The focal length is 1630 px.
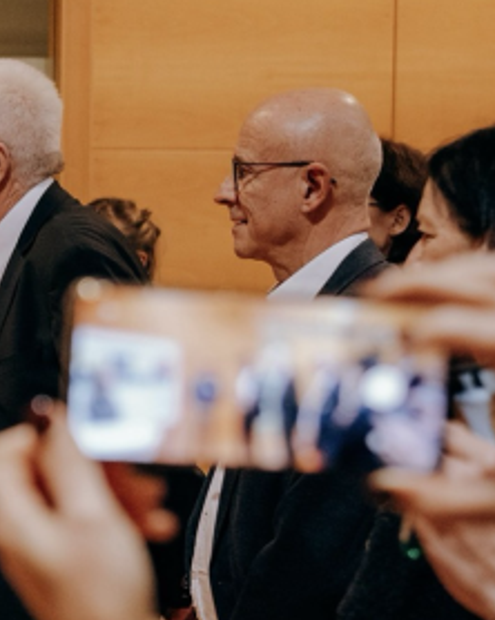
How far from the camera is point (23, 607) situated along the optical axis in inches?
125

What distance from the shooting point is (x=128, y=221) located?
4.40 meters

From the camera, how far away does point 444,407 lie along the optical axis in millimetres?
1041

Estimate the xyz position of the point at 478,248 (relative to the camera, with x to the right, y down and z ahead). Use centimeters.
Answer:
(23, -6, 168)

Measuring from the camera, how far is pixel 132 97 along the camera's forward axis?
16.7ft

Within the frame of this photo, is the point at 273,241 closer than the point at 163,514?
No

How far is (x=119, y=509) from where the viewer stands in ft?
2.89

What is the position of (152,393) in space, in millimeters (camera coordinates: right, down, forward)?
(-53, 47, 911)

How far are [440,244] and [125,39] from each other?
137 inches

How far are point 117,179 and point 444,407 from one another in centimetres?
409

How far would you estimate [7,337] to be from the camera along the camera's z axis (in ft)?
10.5

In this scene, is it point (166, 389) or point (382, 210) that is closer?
point (166, 389)

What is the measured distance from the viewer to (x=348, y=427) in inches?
37.8

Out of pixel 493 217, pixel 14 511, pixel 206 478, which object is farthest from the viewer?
pixel 206 478

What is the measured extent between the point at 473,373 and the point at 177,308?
286mm

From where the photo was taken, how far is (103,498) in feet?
2.77

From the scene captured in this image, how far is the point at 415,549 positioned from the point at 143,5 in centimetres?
375

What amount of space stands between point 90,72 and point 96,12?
0.62ft

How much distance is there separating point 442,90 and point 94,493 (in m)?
4.61

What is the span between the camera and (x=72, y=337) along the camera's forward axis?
93 cm

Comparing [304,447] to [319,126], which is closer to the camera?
[304,447]

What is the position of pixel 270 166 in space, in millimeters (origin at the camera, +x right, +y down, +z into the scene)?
(40, -248, 2821)

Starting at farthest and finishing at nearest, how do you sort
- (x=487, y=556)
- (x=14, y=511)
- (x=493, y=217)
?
(x=493, y=217)
(x=487, y=556)
(x=14, y=511)
